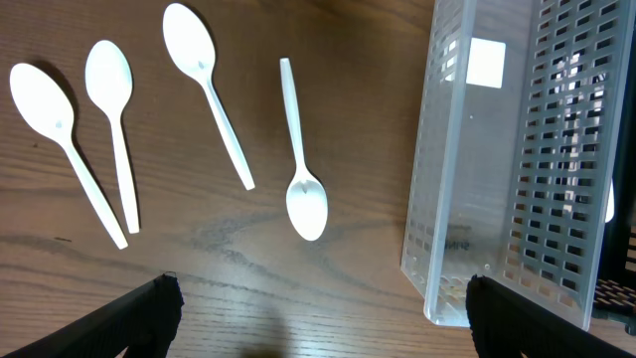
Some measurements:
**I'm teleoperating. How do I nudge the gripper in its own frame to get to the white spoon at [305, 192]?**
left: 1.4 cm, down: 7.1 cm and forward: 19.4 cm

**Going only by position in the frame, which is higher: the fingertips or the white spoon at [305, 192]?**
the white spoon at [305, 192]

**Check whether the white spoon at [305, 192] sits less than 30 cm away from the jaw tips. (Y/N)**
Y

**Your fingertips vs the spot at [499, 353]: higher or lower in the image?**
higher

